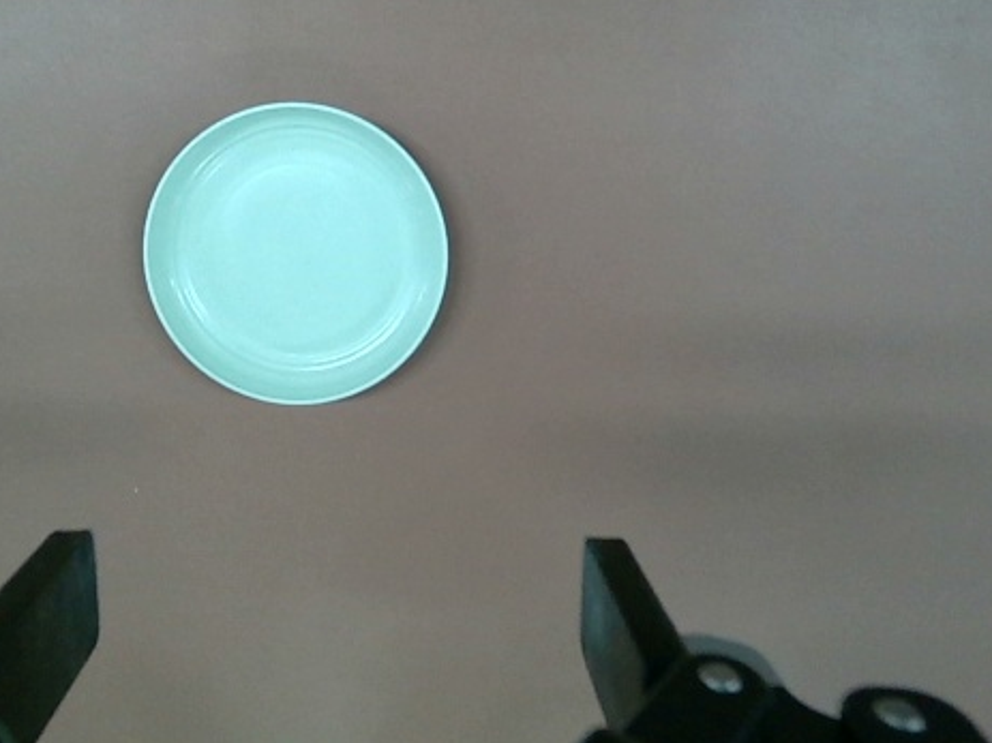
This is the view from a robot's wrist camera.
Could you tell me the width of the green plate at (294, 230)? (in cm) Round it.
20 centimetres
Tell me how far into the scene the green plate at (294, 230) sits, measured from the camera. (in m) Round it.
0.56 metres
